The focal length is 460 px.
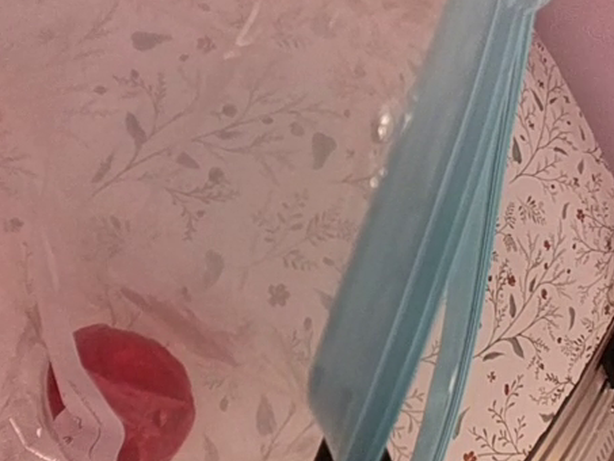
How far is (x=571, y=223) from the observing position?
0.497 metres

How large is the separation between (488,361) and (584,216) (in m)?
0.267

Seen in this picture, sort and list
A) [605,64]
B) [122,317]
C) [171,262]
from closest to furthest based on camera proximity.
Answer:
[122,317], [171,262], [605,64]

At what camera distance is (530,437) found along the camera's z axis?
392 millimetres

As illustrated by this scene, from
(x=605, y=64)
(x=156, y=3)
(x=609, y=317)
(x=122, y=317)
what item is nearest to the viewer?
(x=122, y=317)

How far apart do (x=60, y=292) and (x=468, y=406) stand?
33.2 cm

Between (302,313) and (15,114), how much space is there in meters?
0.243

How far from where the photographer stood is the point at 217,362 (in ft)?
0.951

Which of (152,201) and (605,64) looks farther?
(605,64)

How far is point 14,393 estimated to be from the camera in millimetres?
230

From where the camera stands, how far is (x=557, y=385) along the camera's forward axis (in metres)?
0.425

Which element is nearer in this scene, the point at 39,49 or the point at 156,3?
the point at 39,49

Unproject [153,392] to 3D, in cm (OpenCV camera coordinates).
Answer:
(-8.9, 9.3, 24.6)

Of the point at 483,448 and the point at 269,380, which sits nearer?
the point at 269,380

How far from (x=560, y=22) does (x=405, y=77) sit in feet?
1.296

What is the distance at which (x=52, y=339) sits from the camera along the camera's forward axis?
0.810 feet

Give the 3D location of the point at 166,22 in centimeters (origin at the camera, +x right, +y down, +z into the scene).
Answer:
(-11.3, -16.0, 32.6)

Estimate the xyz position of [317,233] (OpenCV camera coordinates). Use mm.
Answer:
(8, 3, 344)

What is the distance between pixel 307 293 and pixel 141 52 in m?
0.216

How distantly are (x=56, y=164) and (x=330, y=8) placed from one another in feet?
0.920

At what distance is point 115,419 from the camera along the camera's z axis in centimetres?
23.0

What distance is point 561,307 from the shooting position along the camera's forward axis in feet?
1.488

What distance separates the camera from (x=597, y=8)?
0.531 metres
